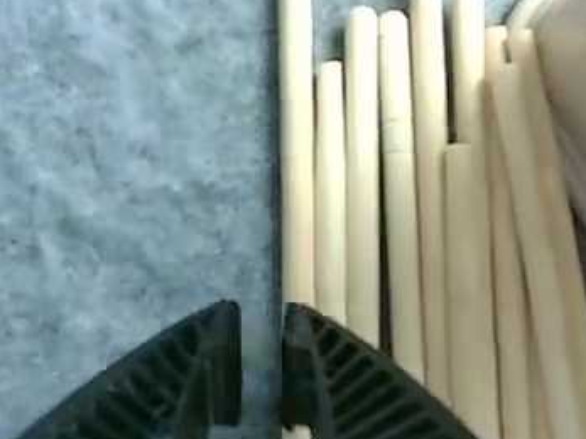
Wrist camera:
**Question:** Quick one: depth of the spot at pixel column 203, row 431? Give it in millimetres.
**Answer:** 111 millimetres.

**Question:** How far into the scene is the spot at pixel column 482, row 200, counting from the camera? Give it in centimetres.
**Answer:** 13.8 centimetres.

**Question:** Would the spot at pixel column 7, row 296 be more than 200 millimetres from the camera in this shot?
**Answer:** No.

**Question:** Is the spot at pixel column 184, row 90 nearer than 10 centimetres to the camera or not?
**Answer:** No.

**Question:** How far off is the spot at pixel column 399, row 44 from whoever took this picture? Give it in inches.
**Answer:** 5.4 inches.

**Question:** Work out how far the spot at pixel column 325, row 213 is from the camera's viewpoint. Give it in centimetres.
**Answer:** 13.5 centimetres.

